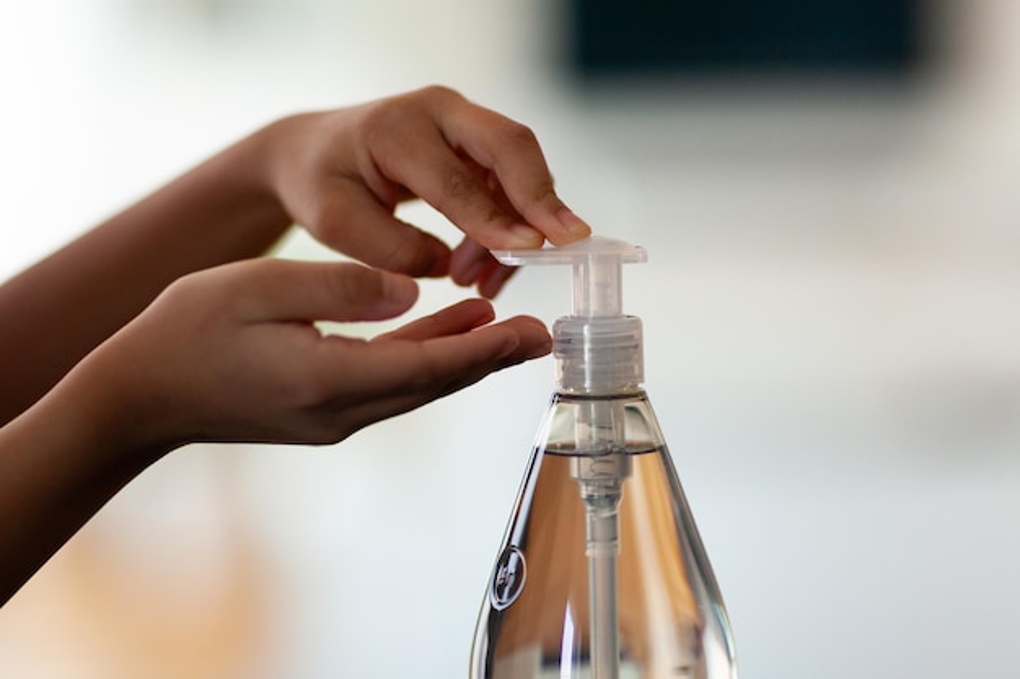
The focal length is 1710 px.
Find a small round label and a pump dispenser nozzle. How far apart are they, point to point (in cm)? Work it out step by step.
Small round label: pixel (507, 578), depth ≈ 61.1 cm
Pump dispenser nozzle: pixel (593, 316), depth ≈ 59.3 cm
Offset across the image ≈ 9.8 cm
Depth offset = 61.1 − 59.3 = 1.8 cm
Straight-line distance = √(offset across the image² + depth offset²) = √(9.8² + 1.8²) = 10.0 cm
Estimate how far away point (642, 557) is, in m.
0.60
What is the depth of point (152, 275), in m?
0.81
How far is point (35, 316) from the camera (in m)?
0.78
